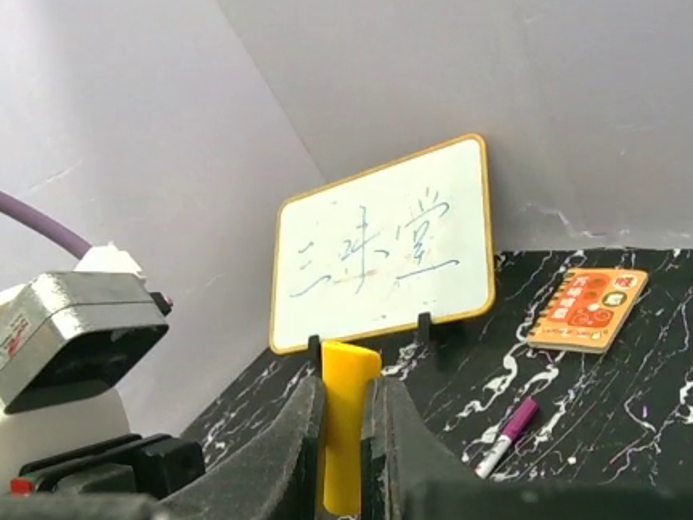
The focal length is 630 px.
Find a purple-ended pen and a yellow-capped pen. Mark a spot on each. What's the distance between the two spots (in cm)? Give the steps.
Purple-ended pen: at (515, 427), depth ≈ 50.1 cm
Yellow-capped pen: at (350, 368), depth ≈ 14.2 cm
Offset in the image plane ≈ 13.4 cm
Depth offset = 50.1 − 14.2 = 35.9 cm
Straight-line distance = √(offset in the image plane² + depth offset²) = √(13.4² + 35.9²) = 38.3 cm
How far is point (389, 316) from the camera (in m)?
0.68
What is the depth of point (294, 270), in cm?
78.9
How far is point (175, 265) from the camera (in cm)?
80.2
